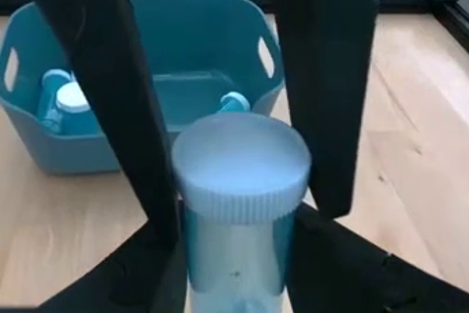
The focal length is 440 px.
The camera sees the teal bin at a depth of 40 centimeters.
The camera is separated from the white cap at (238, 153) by 8 centimeters.
